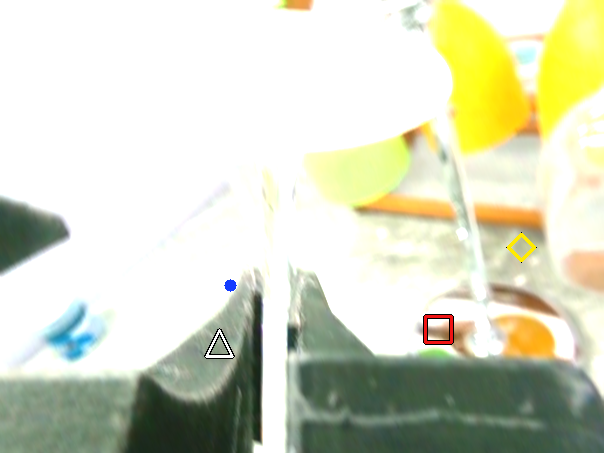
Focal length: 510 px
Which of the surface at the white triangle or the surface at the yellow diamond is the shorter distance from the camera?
the surface at the white triangle
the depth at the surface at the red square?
approx. 459 millimetres
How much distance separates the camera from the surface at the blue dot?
approx. 654 millimetres
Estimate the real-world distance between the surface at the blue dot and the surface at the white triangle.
approx. 570 millimetres
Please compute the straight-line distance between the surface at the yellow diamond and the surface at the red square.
approx. 142 millimetres
